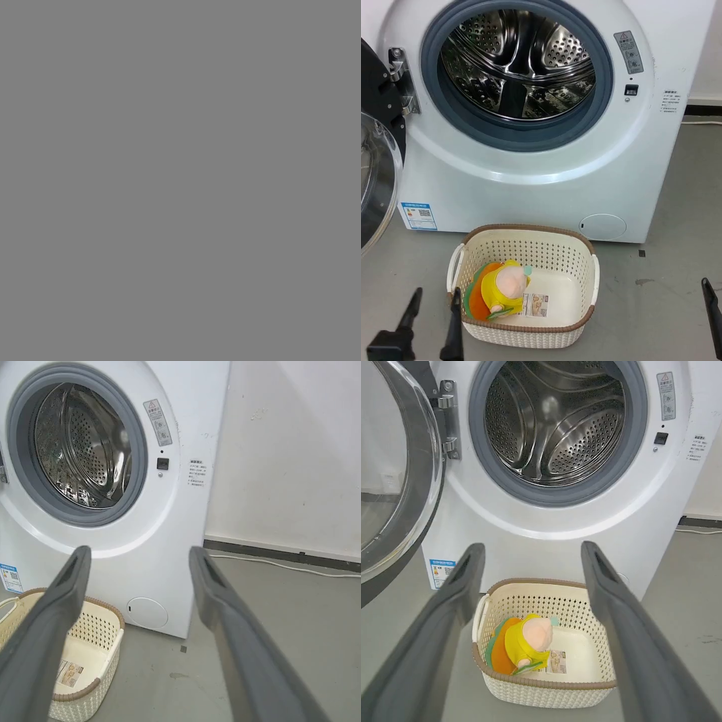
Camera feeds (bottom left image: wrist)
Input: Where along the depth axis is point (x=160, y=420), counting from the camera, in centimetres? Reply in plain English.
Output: The camera sees point (x=160, y=420) at a depth of 44.0 centimetres.
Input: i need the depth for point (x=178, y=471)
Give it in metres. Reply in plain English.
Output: The depth of point (x=178, y=471) is 0.462 metres.
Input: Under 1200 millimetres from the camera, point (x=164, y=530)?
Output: Yep
